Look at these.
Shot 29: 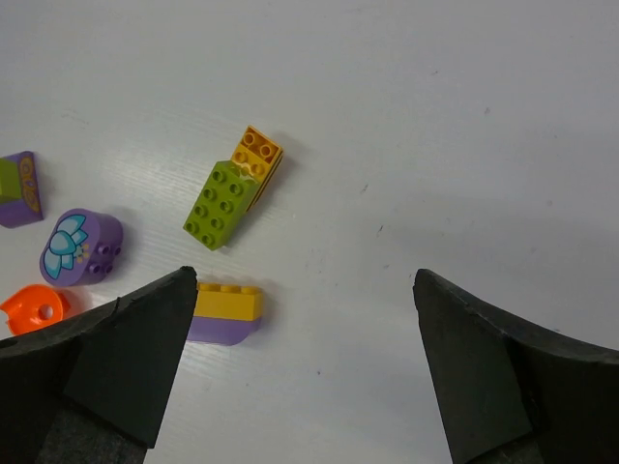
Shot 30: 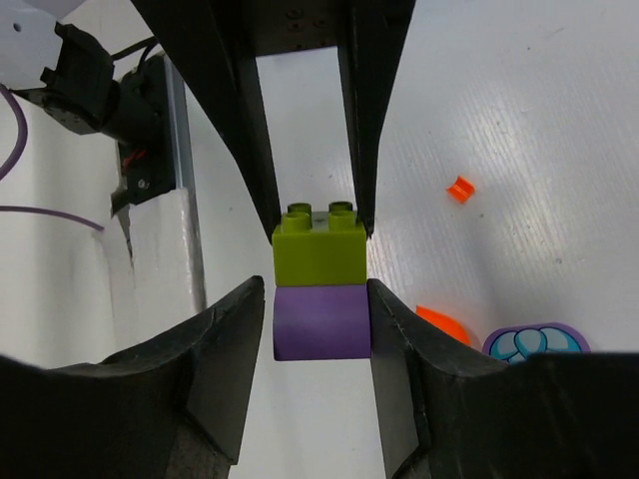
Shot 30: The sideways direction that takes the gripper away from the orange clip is left.
